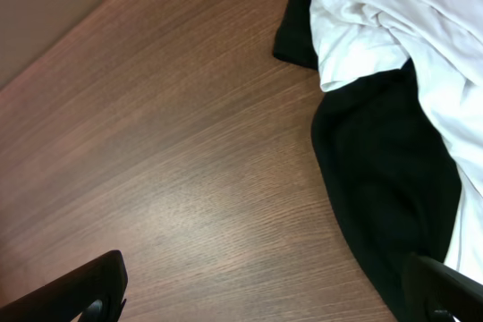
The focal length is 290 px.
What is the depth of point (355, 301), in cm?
25.3
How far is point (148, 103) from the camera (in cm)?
35.2
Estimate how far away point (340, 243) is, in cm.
26.1
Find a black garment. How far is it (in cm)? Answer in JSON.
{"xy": [387, 166], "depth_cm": 23.7}
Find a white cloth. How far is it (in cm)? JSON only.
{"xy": [481, 44], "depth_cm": 20.6}
